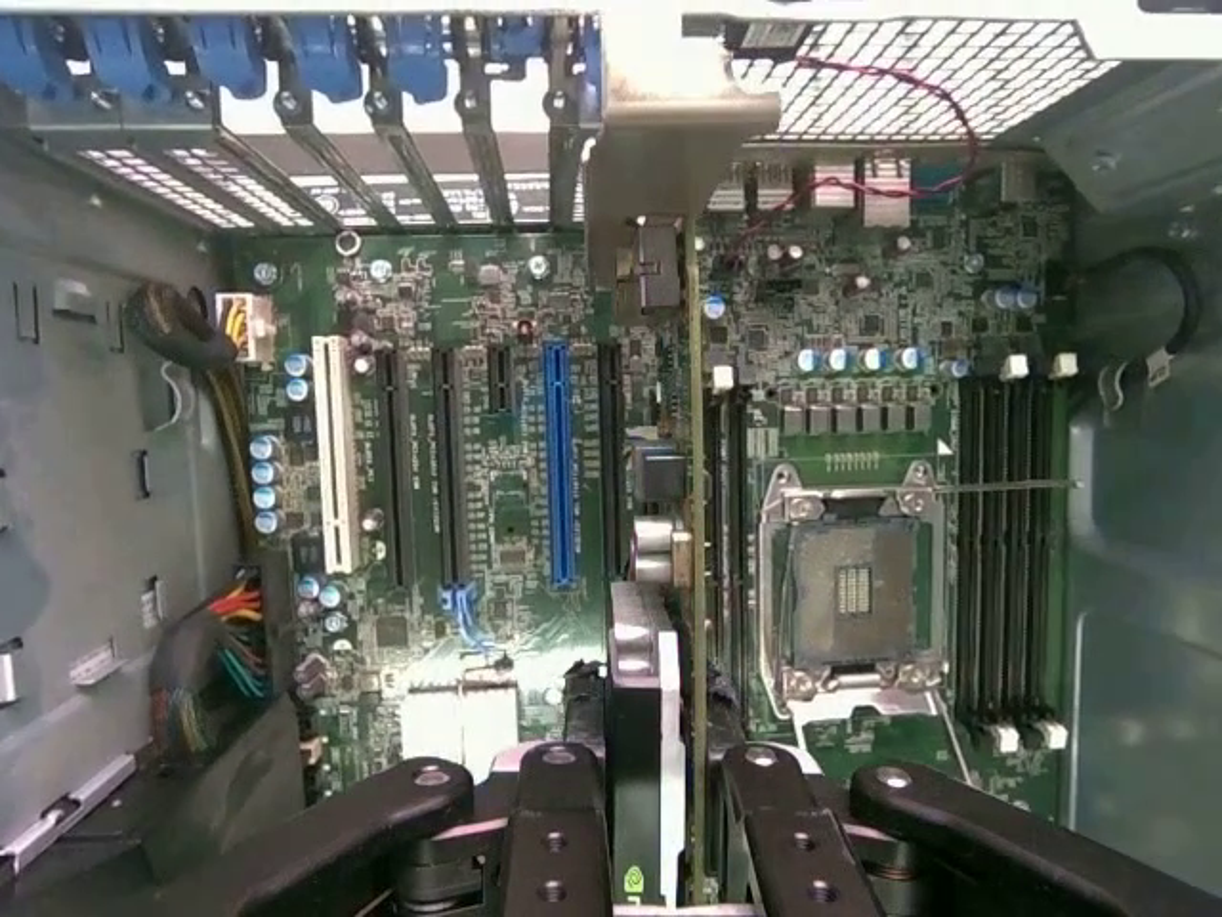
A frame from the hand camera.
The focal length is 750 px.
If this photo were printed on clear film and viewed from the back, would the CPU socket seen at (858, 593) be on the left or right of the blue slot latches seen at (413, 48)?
Left.

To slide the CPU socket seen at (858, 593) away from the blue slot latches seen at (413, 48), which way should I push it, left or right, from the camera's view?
Right.

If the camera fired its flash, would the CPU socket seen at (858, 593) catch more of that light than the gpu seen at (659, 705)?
No.

